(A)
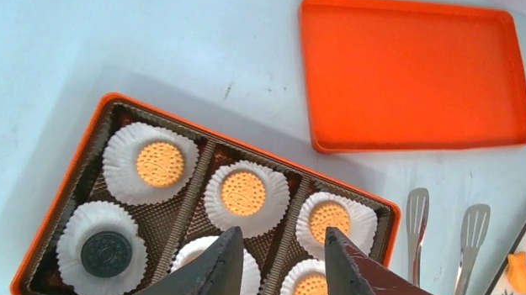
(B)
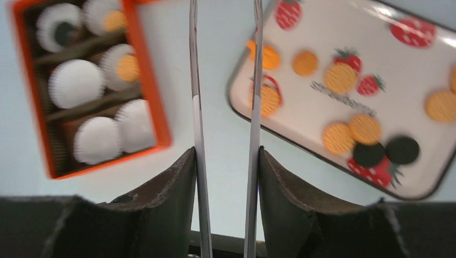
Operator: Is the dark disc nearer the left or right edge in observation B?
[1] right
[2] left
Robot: [1]
